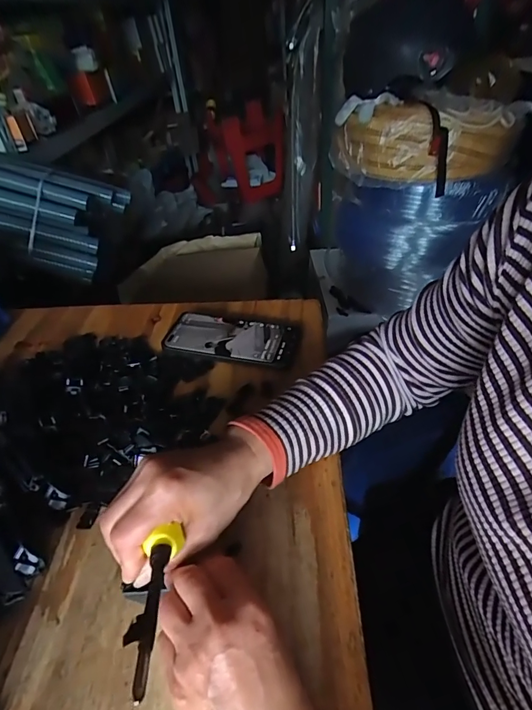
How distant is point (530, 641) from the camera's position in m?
0.192

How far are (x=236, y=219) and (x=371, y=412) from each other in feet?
6.683

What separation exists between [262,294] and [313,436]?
2.495ft

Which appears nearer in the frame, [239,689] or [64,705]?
[239,689]

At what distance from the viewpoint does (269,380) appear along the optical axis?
0.461 m

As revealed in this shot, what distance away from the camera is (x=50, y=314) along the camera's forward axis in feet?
1.957

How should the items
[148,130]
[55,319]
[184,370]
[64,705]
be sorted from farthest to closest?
[148,130]
[55,319]
[184,370]
[64,705]

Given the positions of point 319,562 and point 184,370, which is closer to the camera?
point 319,562

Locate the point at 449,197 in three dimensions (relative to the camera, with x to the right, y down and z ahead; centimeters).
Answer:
(36.3, -31.1, 81.8)

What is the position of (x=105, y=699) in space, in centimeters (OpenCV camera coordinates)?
(-10.0, 21.4, 25.7)

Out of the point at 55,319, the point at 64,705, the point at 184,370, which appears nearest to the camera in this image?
the point at 64,705

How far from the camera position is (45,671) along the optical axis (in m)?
0.271

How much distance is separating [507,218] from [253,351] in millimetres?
297

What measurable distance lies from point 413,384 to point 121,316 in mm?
419

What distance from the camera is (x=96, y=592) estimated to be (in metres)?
0.305

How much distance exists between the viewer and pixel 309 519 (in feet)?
1.100

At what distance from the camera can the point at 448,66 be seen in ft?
2.356

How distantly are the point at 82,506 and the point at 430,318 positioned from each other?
13.13 inches

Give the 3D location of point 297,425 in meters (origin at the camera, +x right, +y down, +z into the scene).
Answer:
(0.026, 0.057, 0.336)

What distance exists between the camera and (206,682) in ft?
0.687

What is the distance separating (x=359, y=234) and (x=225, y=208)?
55.58 inches

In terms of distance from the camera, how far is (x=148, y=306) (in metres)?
0.606

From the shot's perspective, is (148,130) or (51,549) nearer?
(51,549)
